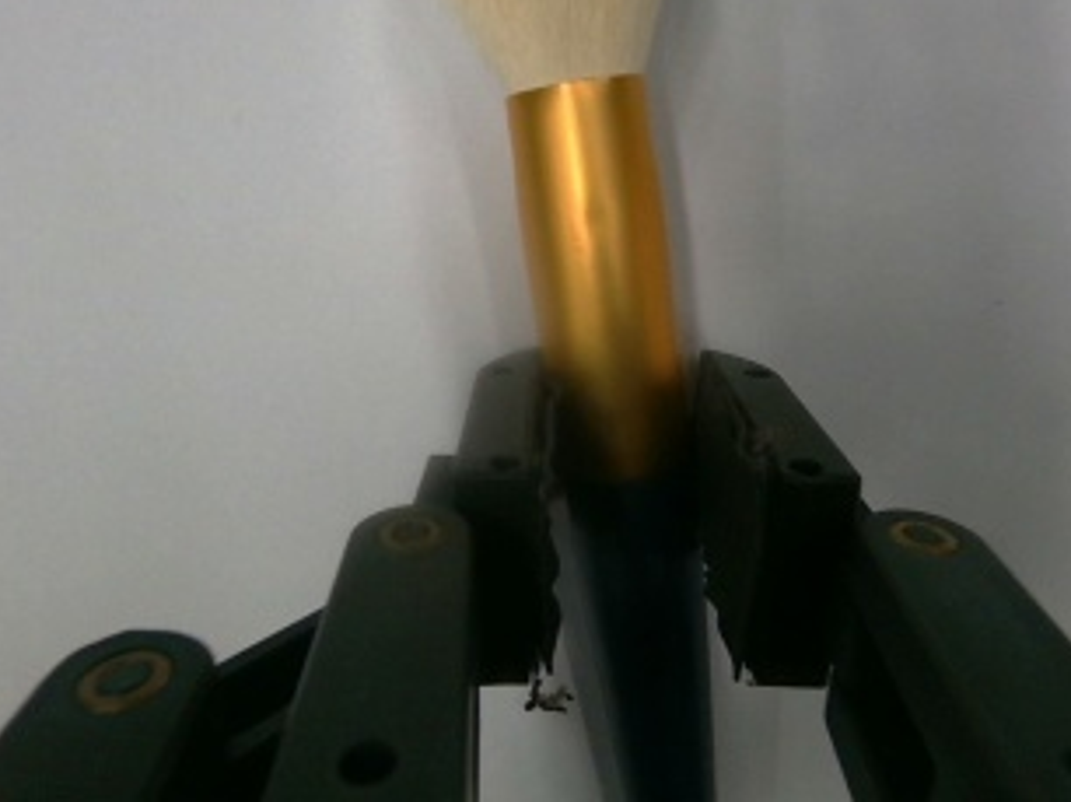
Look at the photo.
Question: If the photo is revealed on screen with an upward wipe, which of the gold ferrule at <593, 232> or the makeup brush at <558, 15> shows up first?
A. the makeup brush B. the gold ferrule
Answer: B

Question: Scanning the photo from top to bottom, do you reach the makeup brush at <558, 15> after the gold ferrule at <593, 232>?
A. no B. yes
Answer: A

